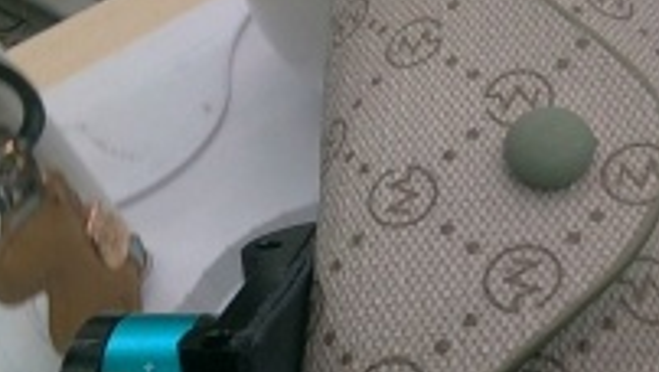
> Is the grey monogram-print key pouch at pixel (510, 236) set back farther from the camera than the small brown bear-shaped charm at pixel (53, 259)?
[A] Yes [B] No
B
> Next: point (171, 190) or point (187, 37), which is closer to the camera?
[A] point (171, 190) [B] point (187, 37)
A
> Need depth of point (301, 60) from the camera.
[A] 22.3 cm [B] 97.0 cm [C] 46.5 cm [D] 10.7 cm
A
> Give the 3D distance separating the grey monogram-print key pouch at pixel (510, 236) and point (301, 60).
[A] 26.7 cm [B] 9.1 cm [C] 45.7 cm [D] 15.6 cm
D
